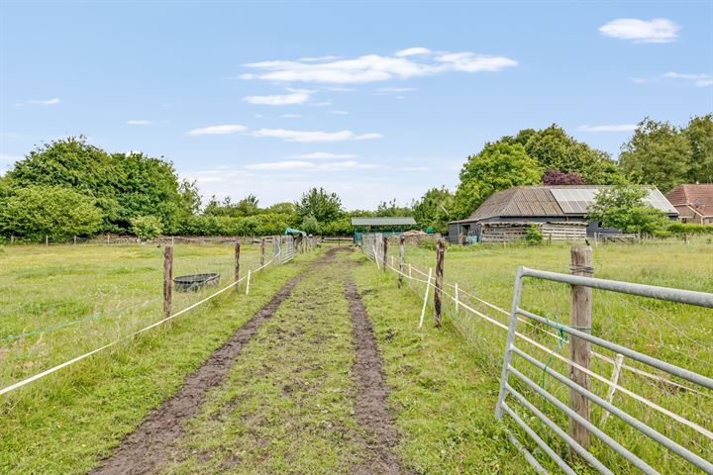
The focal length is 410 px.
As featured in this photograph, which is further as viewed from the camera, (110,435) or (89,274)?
(89,274)

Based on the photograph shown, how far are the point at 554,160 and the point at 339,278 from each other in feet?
164

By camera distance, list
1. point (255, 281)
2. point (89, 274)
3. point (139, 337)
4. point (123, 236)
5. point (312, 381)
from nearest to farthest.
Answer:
point (312, 381)
point (139, 337)
point (255, 281)
point (89, 274)
point (123, 236)

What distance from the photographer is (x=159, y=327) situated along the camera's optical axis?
6953 mm

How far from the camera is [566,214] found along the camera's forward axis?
118ft

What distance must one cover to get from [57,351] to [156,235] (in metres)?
49.5

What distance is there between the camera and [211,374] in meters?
5.46

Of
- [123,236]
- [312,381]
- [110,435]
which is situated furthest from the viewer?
[123,236]

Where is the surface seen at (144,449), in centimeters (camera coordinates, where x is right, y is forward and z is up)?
(-187, 362, -187)

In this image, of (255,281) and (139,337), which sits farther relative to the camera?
(255,281)

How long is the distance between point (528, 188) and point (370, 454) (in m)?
40.3

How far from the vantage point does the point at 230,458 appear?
11.3 ft

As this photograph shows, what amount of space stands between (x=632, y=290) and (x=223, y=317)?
25.5 ft

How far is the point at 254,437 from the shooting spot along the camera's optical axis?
3.78 meters

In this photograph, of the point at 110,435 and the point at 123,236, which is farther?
the point at 123,236

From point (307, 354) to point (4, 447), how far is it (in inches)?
139

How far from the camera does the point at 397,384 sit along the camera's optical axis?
5027 millimetres

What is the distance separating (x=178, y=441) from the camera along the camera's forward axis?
3.72 metres

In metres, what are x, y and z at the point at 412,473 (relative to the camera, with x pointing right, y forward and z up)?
(0.44, 3.24, -1.86)

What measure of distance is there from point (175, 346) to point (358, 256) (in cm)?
2088

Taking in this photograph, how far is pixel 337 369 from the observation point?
557cm

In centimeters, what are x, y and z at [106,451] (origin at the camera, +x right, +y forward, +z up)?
(-218, 358, -187)

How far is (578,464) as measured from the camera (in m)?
2.84
